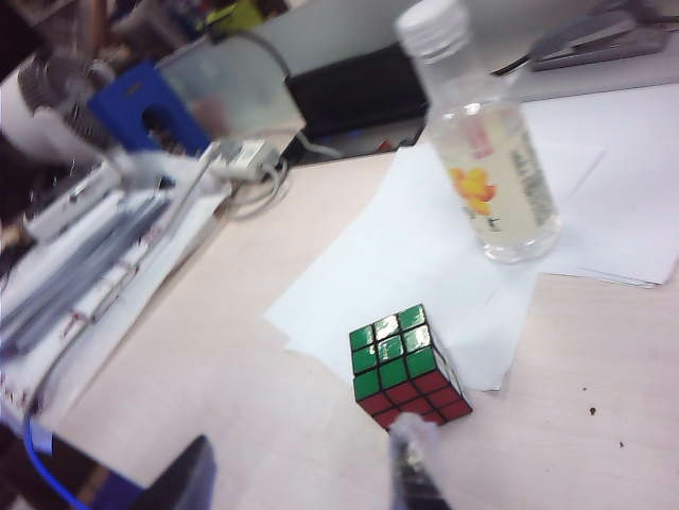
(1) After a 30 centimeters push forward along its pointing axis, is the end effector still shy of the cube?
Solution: no
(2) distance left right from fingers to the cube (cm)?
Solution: right by 4.2
